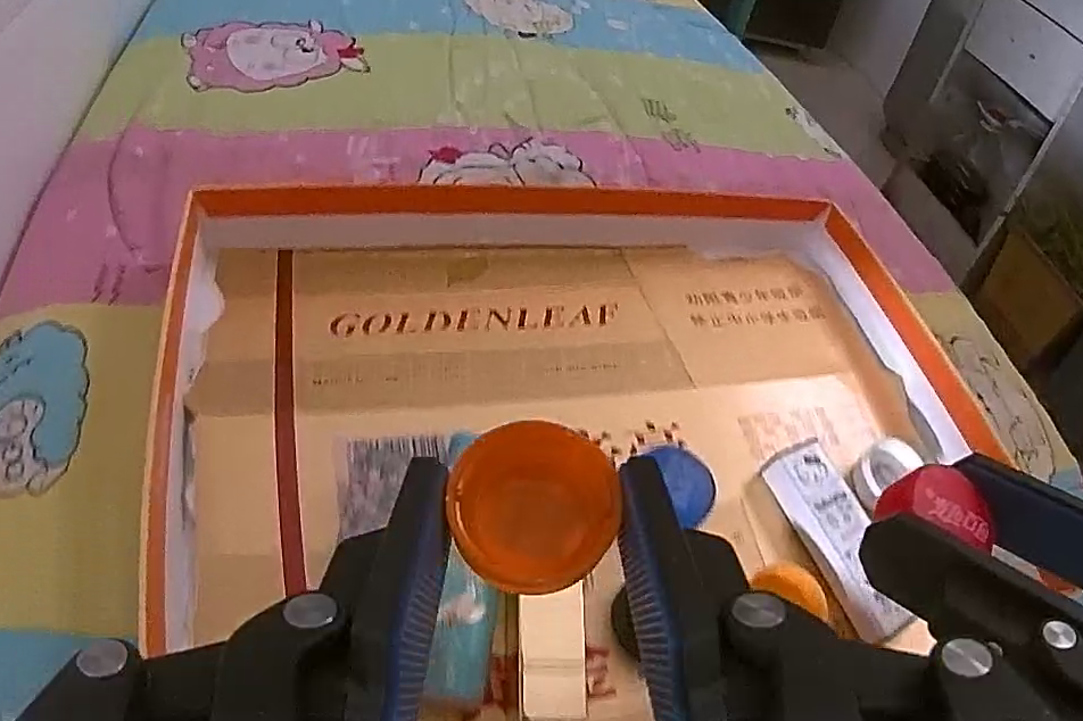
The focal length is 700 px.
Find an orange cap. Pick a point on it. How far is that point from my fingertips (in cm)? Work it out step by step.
Where the fingertips would meet: pixel (535, 478), depth ≈ 13.1 cm
Orange cap: pixel (534, 504), depth ≈ 12.0 cm
Forward = object depth - fingertip depth = 12.0 - 13.1 = -1.1 cm
Right of the fingertips ≈ 0.0 cm
Down from the fingertips ≈ 0.2 cm
Distance = sqrt(forward^2 + right^2 + down^2) = sqrt((-1.1)^2 + 0.0^2 + 0.2^2) = 1.1 cm
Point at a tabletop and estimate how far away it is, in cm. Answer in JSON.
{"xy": [363, 49], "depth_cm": 42.0}
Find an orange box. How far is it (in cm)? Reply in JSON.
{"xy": [170, 367], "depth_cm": 19.3}
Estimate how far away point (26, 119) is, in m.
0.260
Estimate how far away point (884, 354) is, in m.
0.295
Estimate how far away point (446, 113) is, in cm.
37.9
